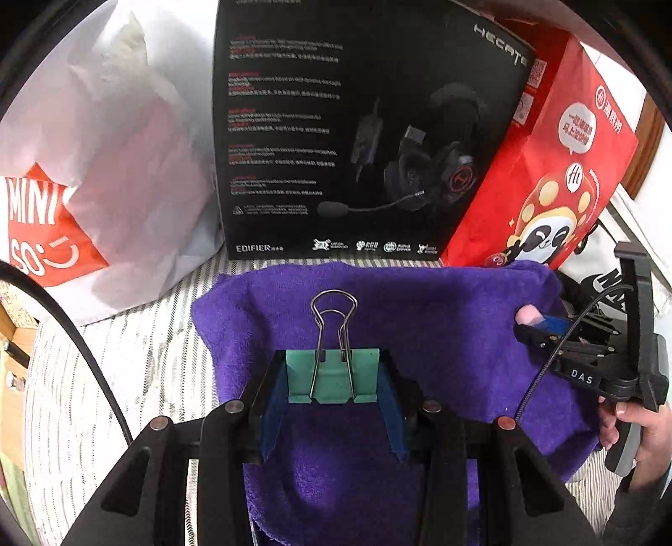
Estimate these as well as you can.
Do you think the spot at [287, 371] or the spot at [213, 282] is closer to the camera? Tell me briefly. The spot at [287, 371], it seems.
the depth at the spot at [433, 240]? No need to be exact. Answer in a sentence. The spot at [433, 240] sits about 228 millimeters away.
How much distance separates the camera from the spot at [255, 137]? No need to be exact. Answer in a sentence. Its depth is about 131 millimeters.
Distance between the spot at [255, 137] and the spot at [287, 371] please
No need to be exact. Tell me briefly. Straight line: 133 millimeters.
